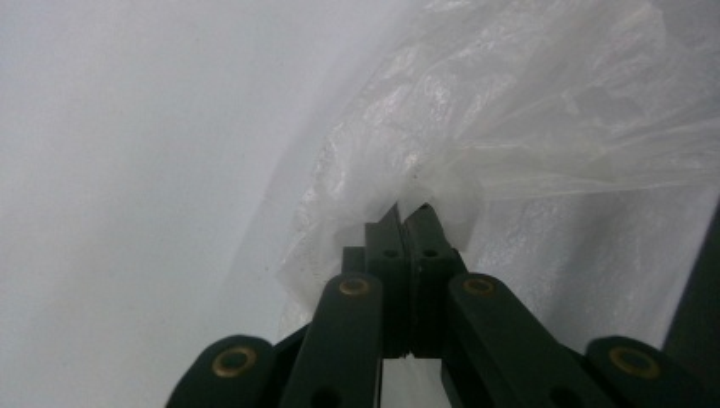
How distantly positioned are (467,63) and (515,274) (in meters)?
0.061

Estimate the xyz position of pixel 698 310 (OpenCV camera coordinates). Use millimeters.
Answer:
(82, 26, 89)

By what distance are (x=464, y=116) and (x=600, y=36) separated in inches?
1.93

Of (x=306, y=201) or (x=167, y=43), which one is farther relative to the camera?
(x=167, y=43)

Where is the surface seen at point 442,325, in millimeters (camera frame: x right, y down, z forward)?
(17, 25, 77)

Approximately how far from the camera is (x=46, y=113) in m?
0.128

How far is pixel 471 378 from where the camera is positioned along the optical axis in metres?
0.068

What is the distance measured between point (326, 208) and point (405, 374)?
45 mm

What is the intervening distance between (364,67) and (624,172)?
0.085 m

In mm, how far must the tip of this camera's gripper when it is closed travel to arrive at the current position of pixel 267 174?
44

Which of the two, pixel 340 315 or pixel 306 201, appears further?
pixel 306 201

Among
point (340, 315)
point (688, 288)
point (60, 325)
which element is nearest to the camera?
point (340, 315)

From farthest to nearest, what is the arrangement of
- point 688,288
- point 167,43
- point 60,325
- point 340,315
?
1. point 167,43
2. point 60,325
3. point 688,288
4. point 340,315

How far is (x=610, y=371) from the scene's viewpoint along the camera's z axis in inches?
2.13

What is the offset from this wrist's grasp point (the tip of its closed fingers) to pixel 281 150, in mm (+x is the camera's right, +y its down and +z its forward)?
(-36, -25, 9)

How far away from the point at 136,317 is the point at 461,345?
0.319ft

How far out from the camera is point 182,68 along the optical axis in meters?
0.130

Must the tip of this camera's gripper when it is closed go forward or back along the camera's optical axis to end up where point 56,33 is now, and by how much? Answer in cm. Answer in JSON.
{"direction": "forward", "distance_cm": 2.2}

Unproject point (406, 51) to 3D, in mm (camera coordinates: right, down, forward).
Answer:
(14, -47, 113)

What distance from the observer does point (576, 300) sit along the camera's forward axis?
0.296ft

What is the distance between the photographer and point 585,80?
0.103 metres

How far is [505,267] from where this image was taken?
0.092m

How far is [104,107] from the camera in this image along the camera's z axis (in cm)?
12.8

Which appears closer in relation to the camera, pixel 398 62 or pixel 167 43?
pixel 398 62

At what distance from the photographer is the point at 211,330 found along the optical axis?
110 millimetres

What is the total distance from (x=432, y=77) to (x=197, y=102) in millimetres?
80

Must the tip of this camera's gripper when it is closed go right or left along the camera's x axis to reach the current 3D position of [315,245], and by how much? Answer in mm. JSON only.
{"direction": "left", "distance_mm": 21}
